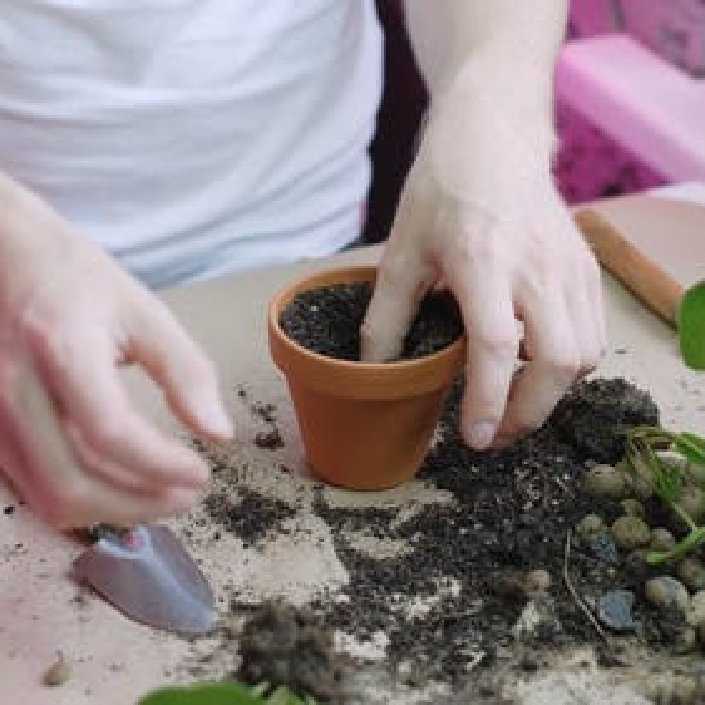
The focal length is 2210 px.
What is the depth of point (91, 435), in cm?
101.1
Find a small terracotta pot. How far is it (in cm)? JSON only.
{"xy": [362, 400], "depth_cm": 117.4}
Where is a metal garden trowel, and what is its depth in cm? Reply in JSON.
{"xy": [131, 565], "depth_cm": 115.7}
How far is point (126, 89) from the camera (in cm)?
136.1
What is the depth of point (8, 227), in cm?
104.7
